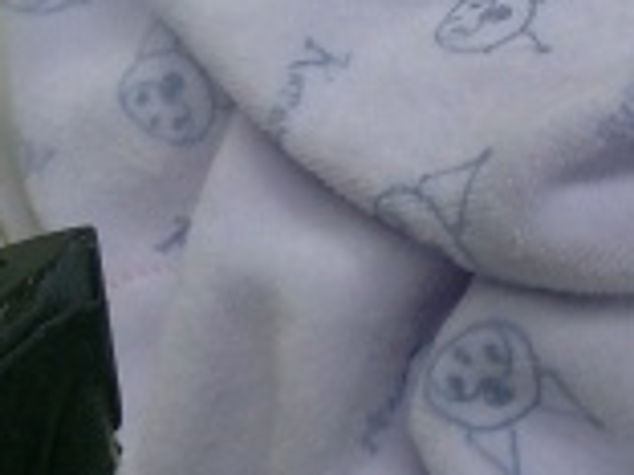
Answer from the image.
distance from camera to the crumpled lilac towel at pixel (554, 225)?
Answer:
In this image, the depth of the crumpled lilac towel at pixel (554, 225) is roughly 12.2 cm.
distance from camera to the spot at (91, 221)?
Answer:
In this image, the depth of the spot at (91, 221) is roughly 19.4 cm.
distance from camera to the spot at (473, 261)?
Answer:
In this image, the depth of the spot at (473, 261) is roughly 12.8 cm.
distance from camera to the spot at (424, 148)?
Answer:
In this image, the depth of the spot at (424, 148) is roughly 13.4 cm.
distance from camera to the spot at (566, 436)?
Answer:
In this image, the depth of the spot at (566, 436) is roughly 13.1 cm.
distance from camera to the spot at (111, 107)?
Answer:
In this image, the depth of the spot at (111, 107) is roughly 19.1 cm.
